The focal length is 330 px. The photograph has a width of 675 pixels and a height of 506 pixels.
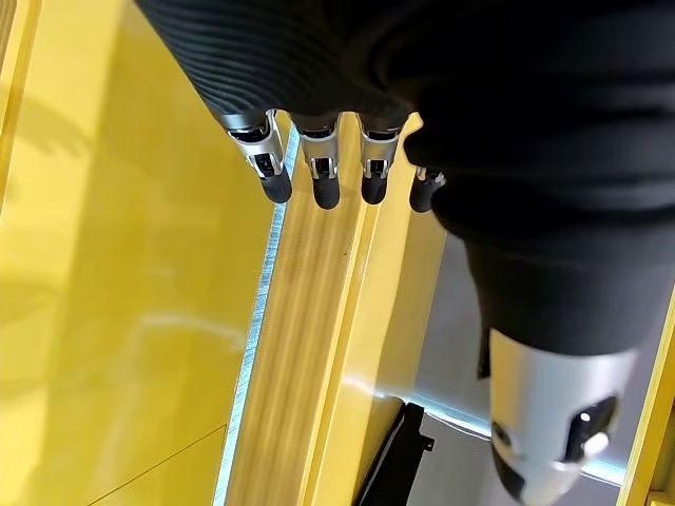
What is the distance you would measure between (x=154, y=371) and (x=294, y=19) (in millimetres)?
410

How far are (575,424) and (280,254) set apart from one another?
13.7 cm

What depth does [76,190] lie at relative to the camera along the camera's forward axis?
0.26 metres

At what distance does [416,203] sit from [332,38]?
10.6 centimetres

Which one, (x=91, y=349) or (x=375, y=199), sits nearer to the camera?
(x=375, y=199)

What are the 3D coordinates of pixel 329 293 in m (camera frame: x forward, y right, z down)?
(0.170, -0.008, 0.011)

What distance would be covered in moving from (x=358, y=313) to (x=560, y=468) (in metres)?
0.12

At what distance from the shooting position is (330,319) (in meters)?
0.17

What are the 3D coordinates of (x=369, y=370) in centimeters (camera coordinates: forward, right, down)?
(24.4, 1.8, 7.3)

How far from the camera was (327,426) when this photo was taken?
17.8 centimetres

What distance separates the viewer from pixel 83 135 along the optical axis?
0.853 ft

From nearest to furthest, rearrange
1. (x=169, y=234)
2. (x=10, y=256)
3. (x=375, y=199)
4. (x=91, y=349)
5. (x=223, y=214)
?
(x=375, y=199)
(x=10, y=256)
(x=91, y=349)
(x=169, y=234)
(x=223, y=214)

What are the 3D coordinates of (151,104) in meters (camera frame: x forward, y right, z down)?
(0.310, -0.181, -0.157)

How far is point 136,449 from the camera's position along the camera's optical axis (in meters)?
0.38

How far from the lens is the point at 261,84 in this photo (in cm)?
8.1

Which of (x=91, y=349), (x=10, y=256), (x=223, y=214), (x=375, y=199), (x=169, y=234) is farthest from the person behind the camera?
(x=223, y=214)

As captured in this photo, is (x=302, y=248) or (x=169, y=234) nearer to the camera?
(x=302, y=248)

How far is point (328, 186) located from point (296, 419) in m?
0.12

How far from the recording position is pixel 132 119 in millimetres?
295

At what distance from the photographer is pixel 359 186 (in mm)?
170

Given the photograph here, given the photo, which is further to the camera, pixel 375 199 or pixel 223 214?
pixel 223 214

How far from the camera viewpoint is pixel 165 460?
42.6cm

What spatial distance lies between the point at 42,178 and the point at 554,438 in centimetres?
32.9
